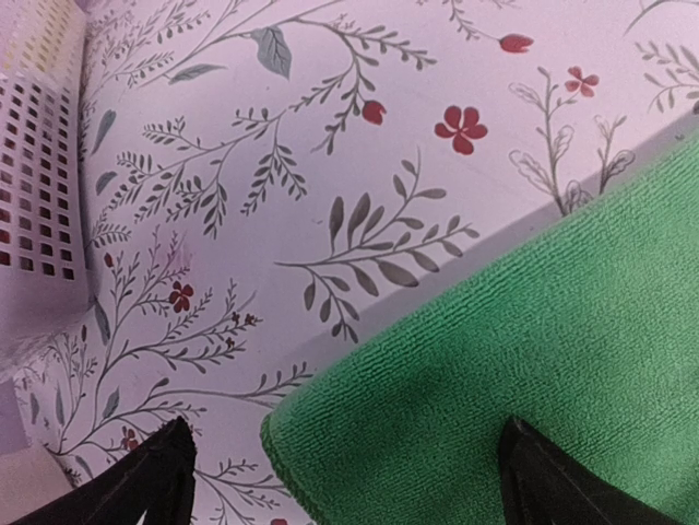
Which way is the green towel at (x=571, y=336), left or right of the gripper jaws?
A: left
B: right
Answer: B: right
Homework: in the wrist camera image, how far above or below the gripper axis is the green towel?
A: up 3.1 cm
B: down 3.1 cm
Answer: A: up 3.1 cm
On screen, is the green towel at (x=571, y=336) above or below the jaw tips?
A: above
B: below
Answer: A: above
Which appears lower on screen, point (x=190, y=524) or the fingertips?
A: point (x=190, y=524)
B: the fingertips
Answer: A: point (x=190, y=524)
